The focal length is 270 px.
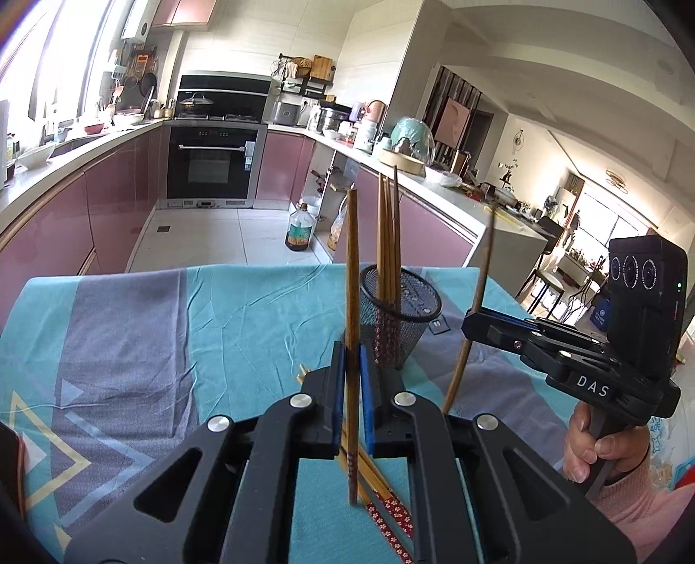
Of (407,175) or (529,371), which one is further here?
(407,175)

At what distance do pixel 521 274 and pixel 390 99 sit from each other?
140.3 centimetres

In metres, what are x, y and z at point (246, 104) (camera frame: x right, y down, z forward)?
(-0.967, -1.645, 1.970)

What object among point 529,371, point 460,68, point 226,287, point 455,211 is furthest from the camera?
point 460,68

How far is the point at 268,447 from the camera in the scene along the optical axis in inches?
2.28

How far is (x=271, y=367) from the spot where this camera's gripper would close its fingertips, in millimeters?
159

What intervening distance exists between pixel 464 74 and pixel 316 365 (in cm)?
410.4

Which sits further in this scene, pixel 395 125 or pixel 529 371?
pixel 395 125

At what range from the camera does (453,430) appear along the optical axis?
0.232 feet

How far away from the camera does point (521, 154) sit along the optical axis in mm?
3892

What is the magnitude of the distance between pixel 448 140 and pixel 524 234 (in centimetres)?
308.2

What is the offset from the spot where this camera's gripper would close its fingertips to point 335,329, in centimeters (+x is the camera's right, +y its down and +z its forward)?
(-1.8, 2.7, 20.1)

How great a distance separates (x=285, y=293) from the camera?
0.356 meters

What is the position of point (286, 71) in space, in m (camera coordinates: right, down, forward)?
(-0.633, -2.052, 1.986)

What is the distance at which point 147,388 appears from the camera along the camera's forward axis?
180mm

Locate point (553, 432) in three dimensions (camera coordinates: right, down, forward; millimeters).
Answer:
(291, 219, 252)

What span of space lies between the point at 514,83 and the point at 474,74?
58.8 cm

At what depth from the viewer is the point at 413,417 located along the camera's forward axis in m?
0.071

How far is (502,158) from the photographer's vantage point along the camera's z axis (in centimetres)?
381.1

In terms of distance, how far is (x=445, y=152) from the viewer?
3.377 metres

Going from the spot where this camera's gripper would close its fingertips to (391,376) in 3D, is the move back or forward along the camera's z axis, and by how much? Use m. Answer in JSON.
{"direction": "back", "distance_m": 0.033}

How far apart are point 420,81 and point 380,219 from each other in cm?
187.8

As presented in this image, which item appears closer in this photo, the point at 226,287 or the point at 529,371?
the point at 226,287

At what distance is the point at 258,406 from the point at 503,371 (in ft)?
1.102

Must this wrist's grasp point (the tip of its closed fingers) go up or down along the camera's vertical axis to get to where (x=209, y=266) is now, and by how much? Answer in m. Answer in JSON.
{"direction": "up", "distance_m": 0.053}

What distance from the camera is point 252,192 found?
7.239 feet

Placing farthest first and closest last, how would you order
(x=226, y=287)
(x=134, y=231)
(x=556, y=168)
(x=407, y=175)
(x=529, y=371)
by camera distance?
1. (x=556, y=168)
2. (x=134, y=231)
3. (x=407, y=175)
4. (x=529, y=371)
5. (x=226, y=287)
